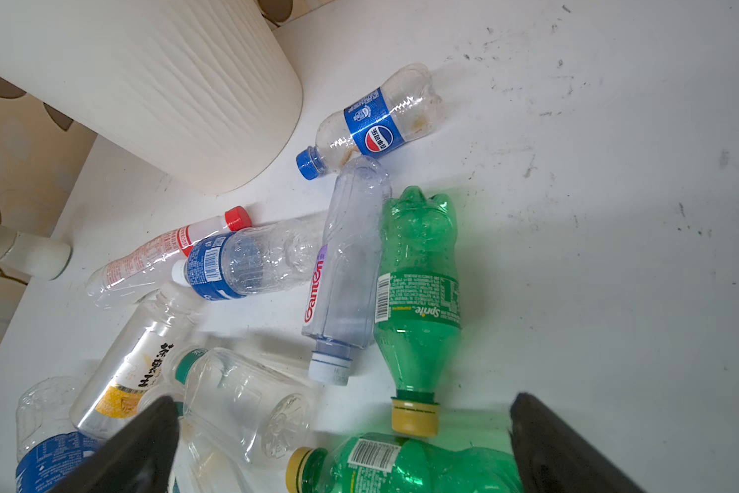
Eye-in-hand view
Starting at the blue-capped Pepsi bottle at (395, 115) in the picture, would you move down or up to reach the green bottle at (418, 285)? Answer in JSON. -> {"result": "down"}
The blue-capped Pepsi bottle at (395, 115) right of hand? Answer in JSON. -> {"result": true}
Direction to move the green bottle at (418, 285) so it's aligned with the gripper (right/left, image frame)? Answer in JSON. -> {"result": "left"}
